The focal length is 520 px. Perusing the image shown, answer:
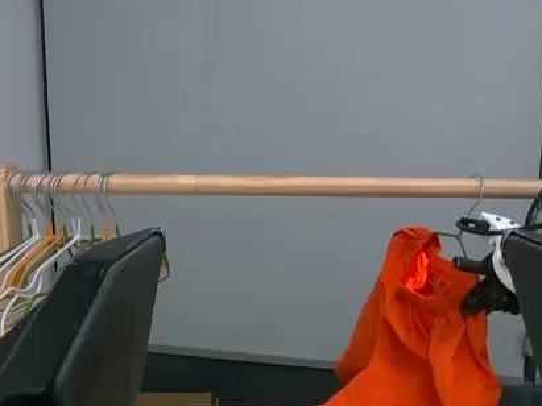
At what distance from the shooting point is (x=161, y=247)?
0.105 metres

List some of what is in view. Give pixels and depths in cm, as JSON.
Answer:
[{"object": "shorts", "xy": [417, 390], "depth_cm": 61.0}]

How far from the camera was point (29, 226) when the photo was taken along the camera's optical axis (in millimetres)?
723

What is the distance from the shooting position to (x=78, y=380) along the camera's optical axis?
66 mm

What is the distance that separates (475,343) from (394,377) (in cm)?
11.1

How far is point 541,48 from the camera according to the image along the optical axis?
1130 millimetres

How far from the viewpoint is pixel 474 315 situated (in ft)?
1.810

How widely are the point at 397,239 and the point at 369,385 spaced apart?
18.7 centimetres

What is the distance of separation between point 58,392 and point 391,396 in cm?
62.5

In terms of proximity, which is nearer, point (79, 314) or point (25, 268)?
point (79, 314)

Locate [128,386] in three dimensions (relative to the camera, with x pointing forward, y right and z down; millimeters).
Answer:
(84, -23, 30)

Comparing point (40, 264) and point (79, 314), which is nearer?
point (79, 314)

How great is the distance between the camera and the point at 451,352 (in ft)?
1.870

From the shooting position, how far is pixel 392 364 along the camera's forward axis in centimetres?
63.4

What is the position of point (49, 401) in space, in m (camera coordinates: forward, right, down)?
(0.062, -0.026, 0.024)

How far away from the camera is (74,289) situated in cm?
7.5

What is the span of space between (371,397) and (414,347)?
0.090 metres
